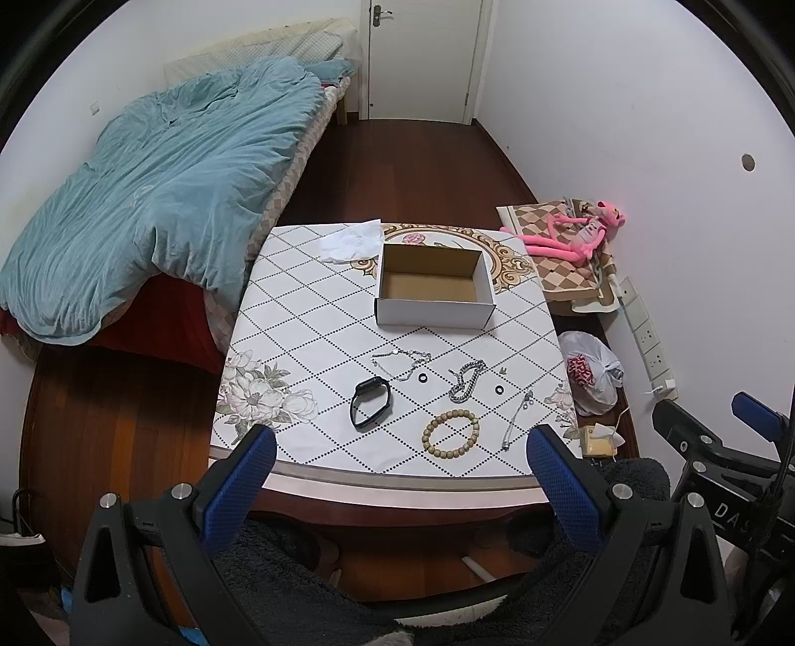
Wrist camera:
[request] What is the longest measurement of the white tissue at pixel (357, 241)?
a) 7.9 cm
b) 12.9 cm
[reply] b) 12.9 cm
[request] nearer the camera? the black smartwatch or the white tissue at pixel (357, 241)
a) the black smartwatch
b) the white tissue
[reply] a) the black smartwatch
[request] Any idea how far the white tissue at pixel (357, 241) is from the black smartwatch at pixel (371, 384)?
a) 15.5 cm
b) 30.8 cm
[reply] b) 30.8 cm
